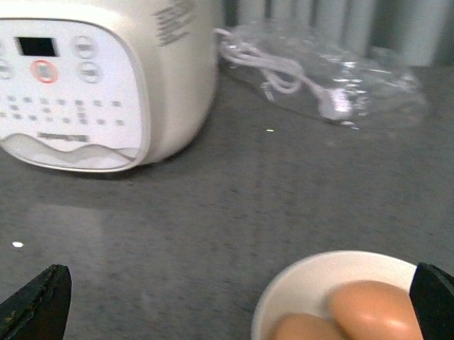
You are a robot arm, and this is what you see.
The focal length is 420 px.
I can touch the white bowl near (301,288) with my fingertips by moving 5.0 centimeters to the right, 10.0 centimeters down and 9.9 centimeters forward.
